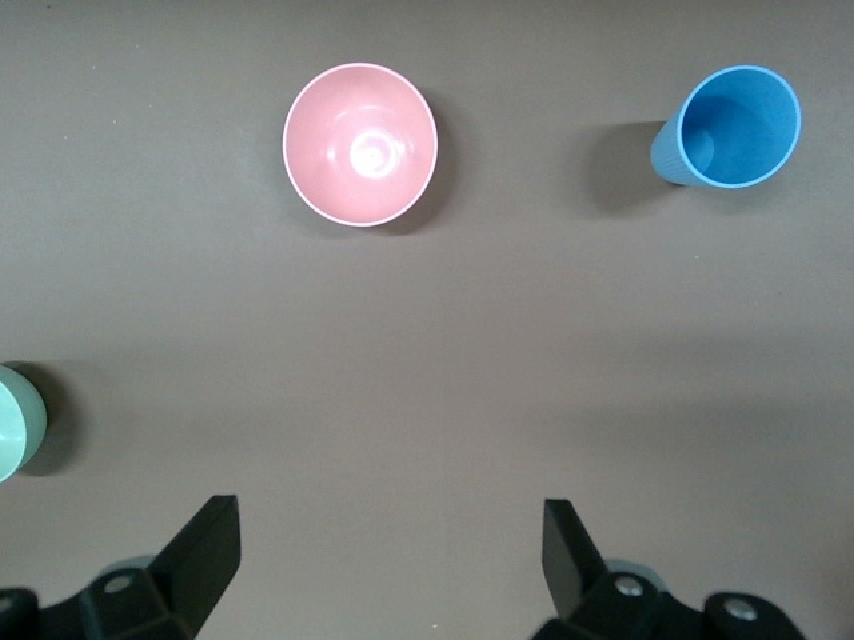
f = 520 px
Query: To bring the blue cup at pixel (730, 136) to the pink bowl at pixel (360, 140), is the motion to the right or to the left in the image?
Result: Left.
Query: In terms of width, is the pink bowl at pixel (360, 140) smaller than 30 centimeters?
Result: Yep.
